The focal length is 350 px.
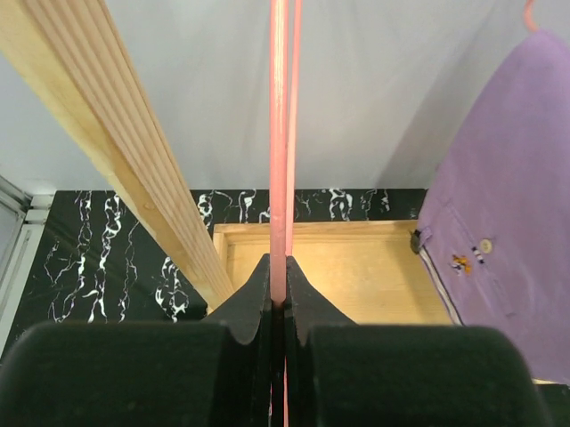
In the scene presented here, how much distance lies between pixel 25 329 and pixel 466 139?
2.104ft

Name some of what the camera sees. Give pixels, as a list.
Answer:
- bare pink hanger (278, 133)

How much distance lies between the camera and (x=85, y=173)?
57.6 cm

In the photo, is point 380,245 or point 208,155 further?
point 380,245

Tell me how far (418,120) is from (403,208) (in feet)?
0.605

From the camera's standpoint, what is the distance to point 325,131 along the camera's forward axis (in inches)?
19.09

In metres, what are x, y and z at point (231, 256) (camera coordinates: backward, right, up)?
(-0.556, -0.088, -0.064)

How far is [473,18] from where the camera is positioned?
332mm

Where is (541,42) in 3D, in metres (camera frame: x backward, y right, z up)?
(-0.270, 0.200, 0.137)

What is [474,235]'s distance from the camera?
36.2cm

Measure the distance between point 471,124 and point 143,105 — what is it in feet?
0.994

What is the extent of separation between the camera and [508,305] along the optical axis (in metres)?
0.332

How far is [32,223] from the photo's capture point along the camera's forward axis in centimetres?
59.9

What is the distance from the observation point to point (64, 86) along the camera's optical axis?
0.114m

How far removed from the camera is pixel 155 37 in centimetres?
34.7

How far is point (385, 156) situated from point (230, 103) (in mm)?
253

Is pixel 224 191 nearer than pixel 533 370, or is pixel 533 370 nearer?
pixel 533 370

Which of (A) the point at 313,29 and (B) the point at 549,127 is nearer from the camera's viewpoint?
(B) the point at 549,127
